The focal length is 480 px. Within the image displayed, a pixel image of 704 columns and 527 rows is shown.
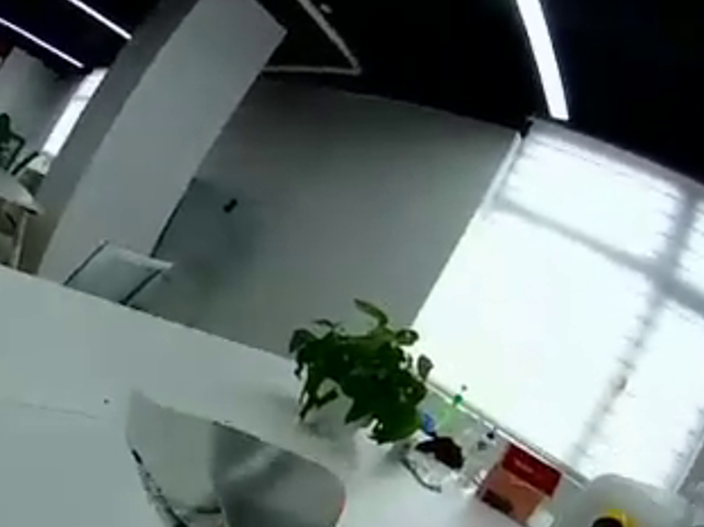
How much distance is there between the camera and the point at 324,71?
3.818m

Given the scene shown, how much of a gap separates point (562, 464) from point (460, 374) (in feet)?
2.540

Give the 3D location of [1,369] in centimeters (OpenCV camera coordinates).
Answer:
(-48.6, 12.8, 52.3)

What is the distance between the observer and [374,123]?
3.459 meters

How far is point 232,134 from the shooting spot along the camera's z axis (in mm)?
4096

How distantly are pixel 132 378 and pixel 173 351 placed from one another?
309mm

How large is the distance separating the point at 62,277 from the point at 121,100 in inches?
45.88

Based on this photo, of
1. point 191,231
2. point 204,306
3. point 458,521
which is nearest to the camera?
point 458,521

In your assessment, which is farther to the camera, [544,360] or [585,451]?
[544,360]

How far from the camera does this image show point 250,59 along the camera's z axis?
10.170ft

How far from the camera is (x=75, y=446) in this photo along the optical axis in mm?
475

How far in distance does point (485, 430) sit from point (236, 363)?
105.8 centimetres

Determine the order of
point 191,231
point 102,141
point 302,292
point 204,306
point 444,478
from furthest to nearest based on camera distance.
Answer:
point 191,231 > point 204,306 > point 302,292 > point 102,141 > point 444,478

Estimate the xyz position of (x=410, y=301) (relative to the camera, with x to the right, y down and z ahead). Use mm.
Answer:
(351, 223, 2836)

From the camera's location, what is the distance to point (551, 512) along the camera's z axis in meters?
2.071

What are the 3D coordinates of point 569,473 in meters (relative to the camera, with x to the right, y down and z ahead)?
(1.155, 1.028, 2.120)

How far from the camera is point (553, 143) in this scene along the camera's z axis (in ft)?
9.328

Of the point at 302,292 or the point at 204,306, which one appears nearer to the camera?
the point at 302,292

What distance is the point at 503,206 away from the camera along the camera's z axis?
285.2 cm

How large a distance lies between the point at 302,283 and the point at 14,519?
290.3 cm

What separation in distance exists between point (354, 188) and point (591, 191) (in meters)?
1.581

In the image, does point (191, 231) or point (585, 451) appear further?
point (191, 231)

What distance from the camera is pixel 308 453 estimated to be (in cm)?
92.5
